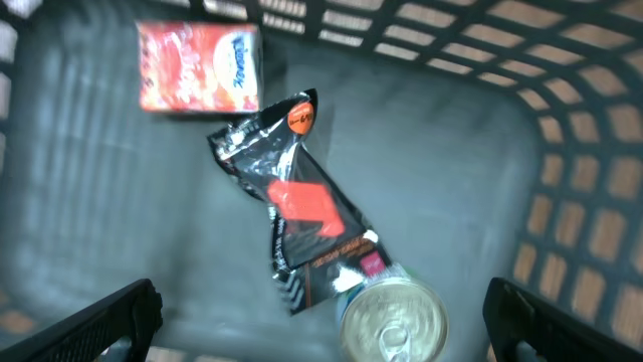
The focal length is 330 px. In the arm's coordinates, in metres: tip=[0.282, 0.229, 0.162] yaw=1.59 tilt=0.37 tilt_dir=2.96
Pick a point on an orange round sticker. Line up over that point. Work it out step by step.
Orange round sticker: pixel (299, 116)
Going straight down, the gripper lands at: (306, 215)
Offset right in the image ≈ -0.005 m
Offset up in the image ≈ 0.063 m
Image right, in the arm's axes = (cos(yaw), sin(yaw)) = (cos(1.59), sin(1.59)) = (-0.019, 1.000)
Image up, in the arm's axes = (-sin(yaw), cos(yaw)) = (-1.000, -0.019)
Move = offset right * image right + offset up * image up = -0.005 * (-0.019, 1.000) + 0.063 * (-1.000, -0.019) = (-0.063, -0.006) m
Target = tip + move = (0.282, 0.229) + (-0.063, -0.006) = (0.219, 0.223) m
Length of the move = sqrt((-0.063)^2 + (-0.006)^2) = 0.063 m
Already lined up (within 0.02 m)? 0.063 >= 0.02, so no
